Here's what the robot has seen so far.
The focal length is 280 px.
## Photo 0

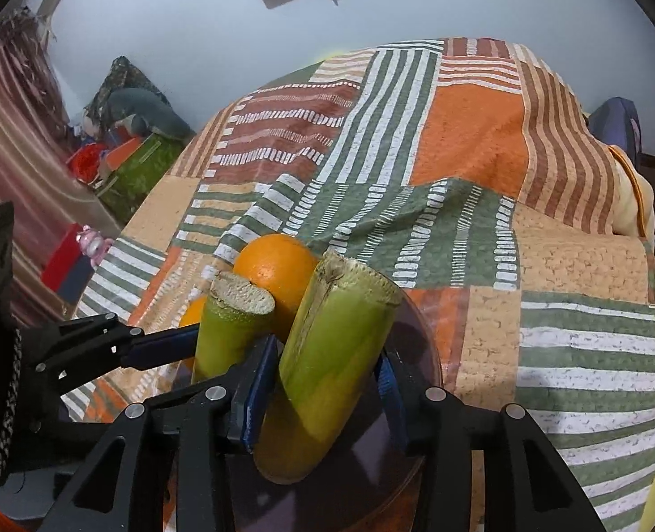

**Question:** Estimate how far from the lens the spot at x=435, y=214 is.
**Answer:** Approx. 21.0 cm

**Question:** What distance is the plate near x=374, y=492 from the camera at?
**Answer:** Approx. 9.4 cm

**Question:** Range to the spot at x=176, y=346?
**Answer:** Approx. 12.6 cm

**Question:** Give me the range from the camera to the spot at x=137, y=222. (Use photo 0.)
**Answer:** Approx. 35.3 cm

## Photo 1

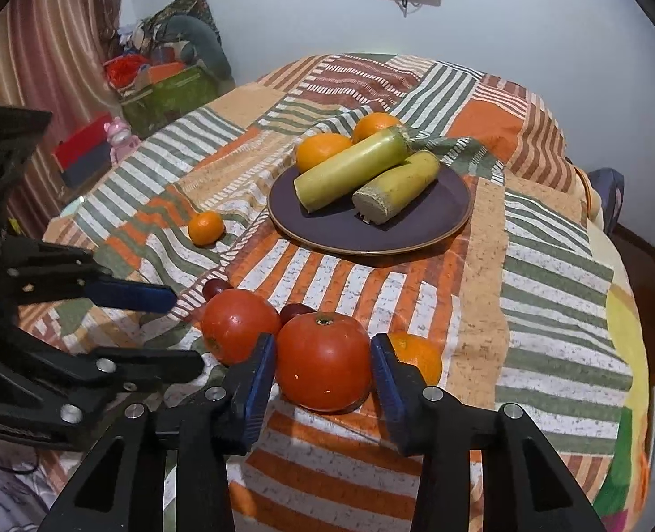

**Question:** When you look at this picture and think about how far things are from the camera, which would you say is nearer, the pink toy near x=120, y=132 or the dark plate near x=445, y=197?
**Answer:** The dark plate

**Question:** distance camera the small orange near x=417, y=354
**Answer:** Approx. 12.7 cm

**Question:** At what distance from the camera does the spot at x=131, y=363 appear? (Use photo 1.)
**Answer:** Approx. 8.6 cm

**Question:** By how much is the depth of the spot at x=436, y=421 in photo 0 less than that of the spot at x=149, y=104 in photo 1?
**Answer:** 99.2 cm

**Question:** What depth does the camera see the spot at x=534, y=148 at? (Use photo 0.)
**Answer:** Approx. 18.7 cm

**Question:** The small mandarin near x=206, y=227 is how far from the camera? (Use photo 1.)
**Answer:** Approx. 22.9 cm

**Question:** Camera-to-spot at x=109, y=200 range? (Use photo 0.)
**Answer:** Approx. 117.8 cm

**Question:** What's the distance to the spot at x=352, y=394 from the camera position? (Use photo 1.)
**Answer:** Approx. 11.1 cm

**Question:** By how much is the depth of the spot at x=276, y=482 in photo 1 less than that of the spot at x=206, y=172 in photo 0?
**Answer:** 27.3 cm

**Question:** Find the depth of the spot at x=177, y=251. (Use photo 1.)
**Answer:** Approx. 22.8 cm

